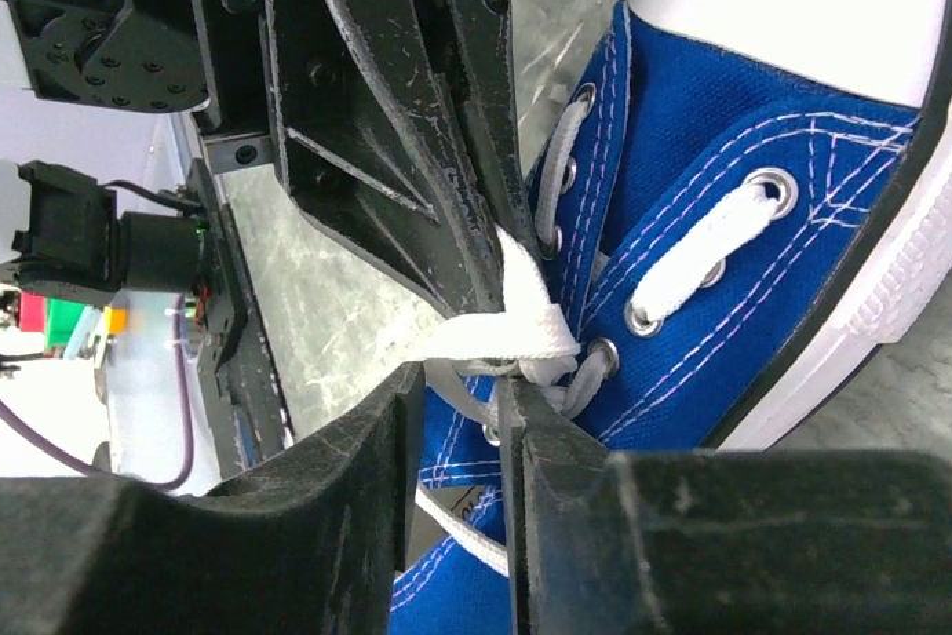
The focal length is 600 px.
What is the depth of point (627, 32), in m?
0.128
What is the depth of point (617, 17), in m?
0.132
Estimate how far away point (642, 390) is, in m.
0.124
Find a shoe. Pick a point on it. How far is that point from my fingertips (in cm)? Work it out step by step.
Where the fingertips would meet: pixel (461, 376), depth ≈ 14.9 cm
Shoe: pixel (772, 167), depth ≈ 10.6 cm
Ahead = object depth − fingertip depth = 10.6 − 14.9 = -4.3 cm
Right of the fingertips ≈ 5.7 cm
Down from the fingertips ≈ -4.3 cm
Total distance = √(ahead² + right² + down²) = √((-4.3)² + 5.7² + (-4.3)²) = 8.3 cm
